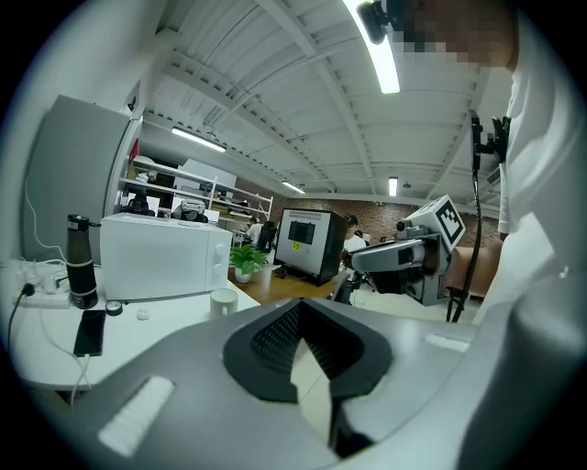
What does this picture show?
A wide-angle view over a gripper in a workshop-like room, with a white table holding a microwave, a phone and a mug, a potted plant beyond it, and a person close by on the right.
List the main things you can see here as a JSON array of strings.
["white microwave", "phone", "white mug", "potted plant", "black cylindrical object", "black and silver box-shaped machine", "shelves", "ceiling lights", "robot gripper"]
Is the point near (222, 300) nearer to the point the photo was taken from than the point at (241, 219)? Return a boolean.
true
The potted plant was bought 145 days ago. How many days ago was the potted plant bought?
The potted plant was bought 145 days ago.
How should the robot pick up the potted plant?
Grip the pot, not the leaves.
